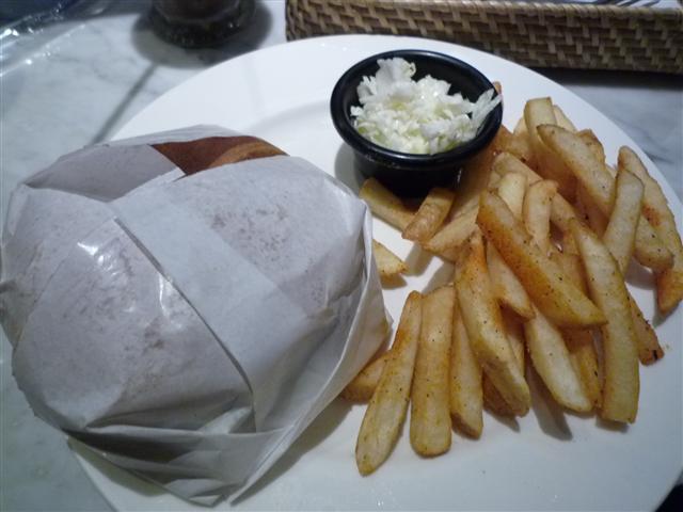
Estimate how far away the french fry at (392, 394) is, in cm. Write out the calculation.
Edge pixels: (421, 296), (359, 471)
Physical size ≈ 7.0 cm
Apparent size = sqrt((421 - 359)^2 + (471 - 296)^2) = 186 px
Focal length ≈ 490 px
Distance = focal length * physical size / apparent size = 490 * 7.0 / 186 = 18.4 cm
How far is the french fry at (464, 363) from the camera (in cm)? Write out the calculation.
Edge pixels: (457, 303), (457, 429)
Physical size ≈ 4.8 cm
Apparent size = 429 - 303 = 126 px
Distance = focal length * physical size / apparent size = 490 * 4.8 / 126 = 18.7 cm
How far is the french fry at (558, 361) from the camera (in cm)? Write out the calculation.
Edge pixels: (534, 309), (581, 413)
Physical size ≈ 4.4 cm
Apparent size = sqrt((581 - 534)^2 + (413 - 309)^2) = 114 px
Distance = focal length * physical size / apparent size = 490 * 4.4 / 114 = 18.9 cm
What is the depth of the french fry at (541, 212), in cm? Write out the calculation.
Edge pixels: (550, 180), (541, 250)
Physical size ≈ 3.0 cm
Apparent size = sqrt((550 - 541)^2 + (250 - 180)^2) = 71 px
Distance = focal length * physical size / apparent size = 490 * 3.0 / 71 = 20.7 cm
